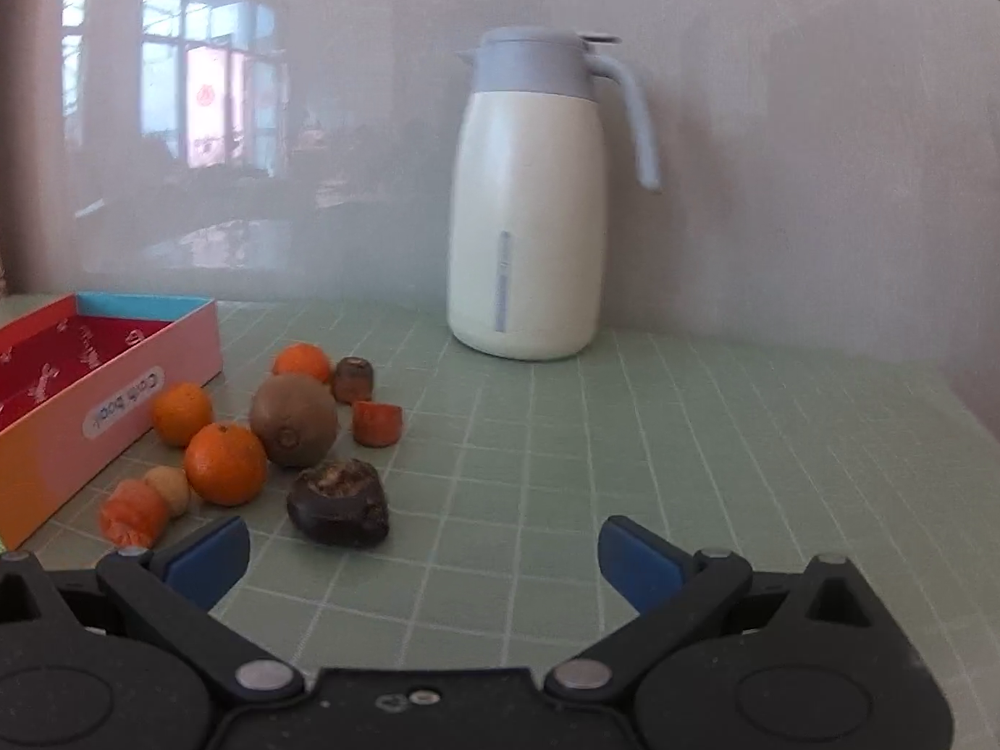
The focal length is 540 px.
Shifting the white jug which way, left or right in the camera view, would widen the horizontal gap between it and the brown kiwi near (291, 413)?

right

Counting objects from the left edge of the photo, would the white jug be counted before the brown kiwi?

no

